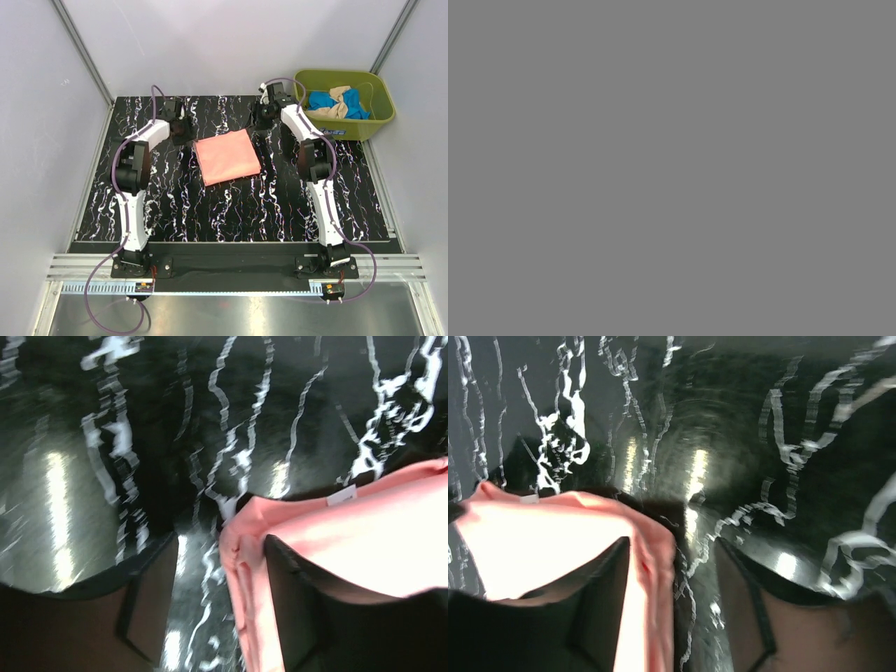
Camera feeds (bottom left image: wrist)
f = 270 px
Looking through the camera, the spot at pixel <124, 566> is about 0.10 meters away.
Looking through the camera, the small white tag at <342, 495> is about 0.19 meters away.
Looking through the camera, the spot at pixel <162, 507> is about 0.15 meters away.
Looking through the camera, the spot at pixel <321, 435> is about 0.17 meters away.
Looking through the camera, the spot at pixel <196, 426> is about 0.14 meters away.
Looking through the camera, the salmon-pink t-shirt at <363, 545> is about 0.17 meters away.
